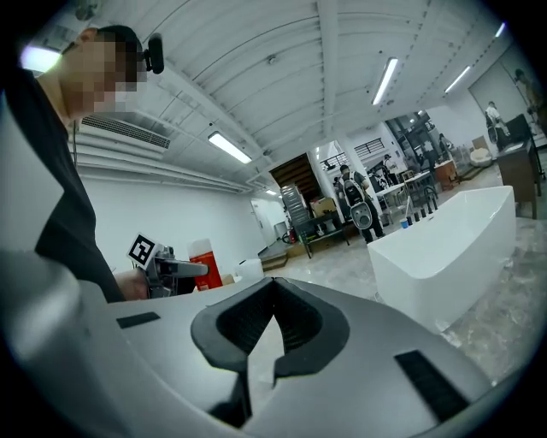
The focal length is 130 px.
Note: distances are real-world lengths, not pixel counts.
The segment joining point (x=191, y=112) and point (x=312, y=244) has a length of 3.7 m.
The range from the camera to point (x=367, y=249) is 2.1 m.
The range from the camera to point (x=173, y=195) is 2.2 m.
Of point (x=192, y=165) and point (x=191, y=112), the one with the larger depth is point (x=192, y=165).
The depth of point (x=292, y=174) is 4.4 m.
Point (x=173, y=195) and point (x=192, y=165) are 0.8 m apart.
